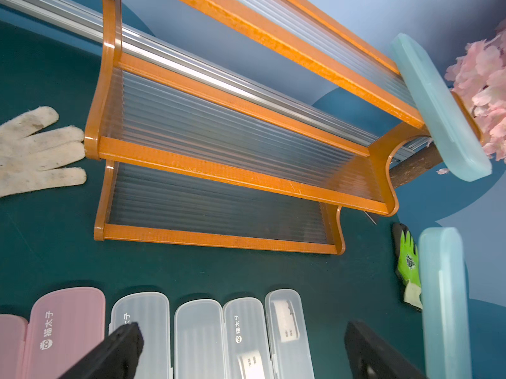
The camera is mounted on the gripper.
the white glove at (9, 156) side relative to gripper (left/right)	left
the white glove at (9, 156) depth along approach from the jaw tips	0.229 m
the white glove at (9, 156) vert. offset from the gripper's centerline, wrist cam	up 0.013 m
